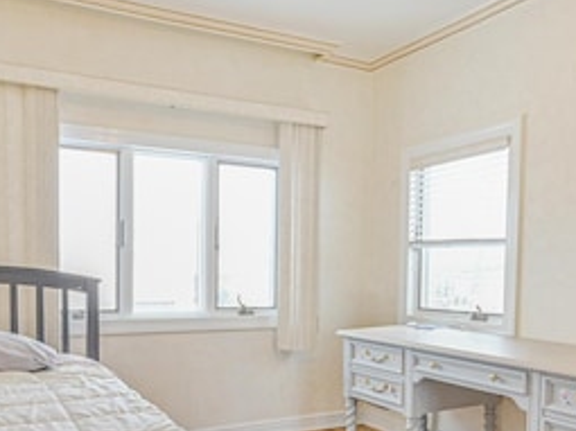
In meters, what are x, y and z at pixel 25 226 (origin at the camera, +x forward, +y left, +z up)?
(3.00, 1.33, -0.07)

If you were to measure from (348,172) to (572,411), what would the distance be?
2304mm

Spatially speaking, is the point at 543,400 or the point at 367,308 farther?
the point at 367,308

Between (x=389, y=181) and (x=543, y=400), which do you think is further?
(x=389, y=181)

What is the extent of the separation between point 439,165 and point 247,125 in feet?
3.86

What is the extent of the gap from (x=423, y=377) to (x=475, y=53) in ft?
5.89

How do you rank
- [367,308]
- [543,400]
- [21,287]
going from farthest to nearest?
[367,308]
[21,287]
[543,400]

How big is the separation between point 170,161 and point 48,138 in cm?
73

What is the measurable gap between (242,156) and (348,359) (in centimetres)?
139

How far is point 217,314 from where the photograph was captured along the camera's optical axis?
3.60m

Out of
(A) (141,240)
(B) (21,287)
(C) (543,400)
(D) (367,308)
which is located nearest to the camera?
(C) (543,400)

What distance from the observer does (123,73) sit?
3.36m

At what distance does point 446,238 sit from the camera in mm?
3561

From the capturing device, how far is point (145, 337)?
3.34 metres

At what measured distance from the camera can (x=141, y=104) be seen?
11.2 ft

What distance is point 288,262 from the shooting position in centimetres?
374

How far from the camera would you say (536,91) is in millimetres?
3074

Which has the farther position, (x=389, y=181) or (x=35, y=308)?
(x=389, y=181)

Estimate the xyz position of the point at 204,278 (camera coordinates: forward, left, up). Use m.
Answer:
(3.62, 0.52, -0.40)

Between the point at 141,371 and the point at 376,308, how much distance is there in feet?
5.34

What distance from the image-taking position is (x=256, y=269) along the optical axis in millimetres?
3808

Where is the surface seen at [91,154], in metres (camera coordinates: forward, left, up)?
(3.34, 1.09, 0.32)

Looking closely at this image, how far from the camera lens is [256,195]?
385cm
